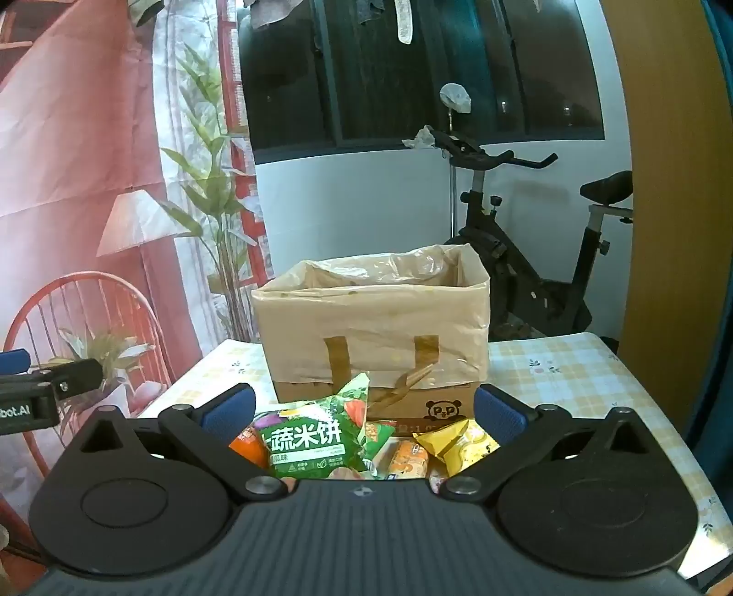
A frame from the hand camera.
So how far away from us is the spot at [186, 394] in this picture?
24.3 inches
What's the range from the camera to the spot at [642, 242]?
24.2 inches
Depth to the spot at [610, 344], please.
48.2 inches
how far away is the spot at [170, 353] from the camera in this shot
27.9 inches
depth of the spot at [452, 45]
64.4 inches
I want to know how far the spot at [186, 394] is from the spot at [452, 45].
88.9 inches
